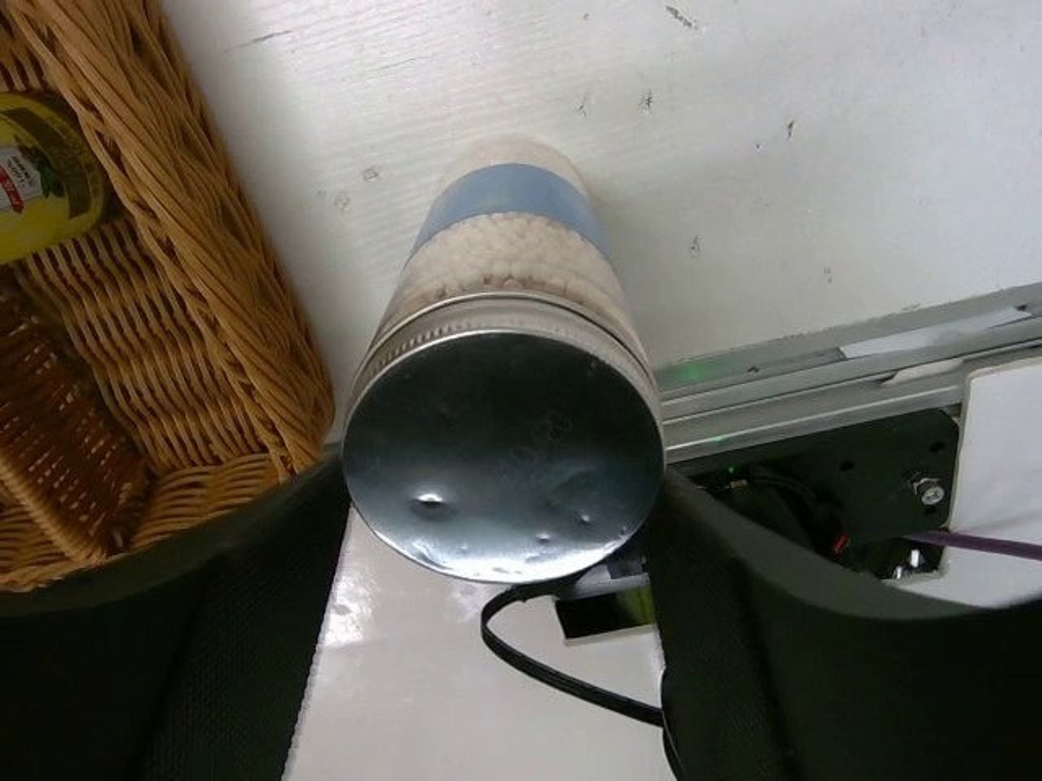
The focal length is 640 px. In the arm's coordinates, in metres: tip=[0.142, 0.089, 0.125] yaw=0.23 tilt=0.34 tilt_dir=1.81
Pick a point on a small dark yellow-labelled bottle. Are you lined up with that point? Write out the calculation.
Small dark yellow-labelled bottle: pixel (52, 179)
Going straight down, the gripper lands at: (494, 470)
Error right in the image ~ -0.131 m
Error up in the image ~ 0.050 m
Image right, in the arm's axes = (cos(yaw), sin(yaw)) = (cos(0.23), sin(0.23)) = (0.974, 0.228)
Image up, in the arm's axes = (-sin(yaw), cos(yaw)) = (-0.228, 0.974)
Move = error right * image right + error up * image up = -0.131 * (0.974, 0.228) + 0.050 * (-0.228, 0.974) = (-0.139, 0.019) m
Target = tip + move = (0.142, 0.089) + (-0.139, 0.019) = (0.003, 0.108) m
Length of the move = sqrt((-0.139)**2 + 0.019**2) = 0.140 m
Lined up (within 0.02 m)? 0.140 >= 0.02, so no
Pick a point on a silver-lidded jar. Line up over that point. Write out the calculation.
Silver-lidded jar: pixel (505, 454)
Going straight down, the gripper lands at: (494, 470)
Error right in the image ~ 0.003 m
Error up in the image ~ 0.027 m
Image right, in the arm's axes = (cos(yaw), sin(yaw)) = (cos(0.23), sin(0.23)) = (0.974, 0.228)
Image up, in the arm's axes = (-sin(yaw), cos(yaw)) = (-0.228, 0.974)
Move = error right * image right + error up * image up = 0.003 * (0.974, 0.228) + 0.027 * (-0.228, 0.974) = (-0.003, 0.027) m
Target = tip + move = (0.142, 0.089) + (-0.003, 0.027) = (0.139, 0.116) m
Length of the move = sqrt((-0.003)**2 + 0.027**2) = 0.027 m
Lined up to begin with (within 0.02 m)? 0.027 >= 0.02, so no
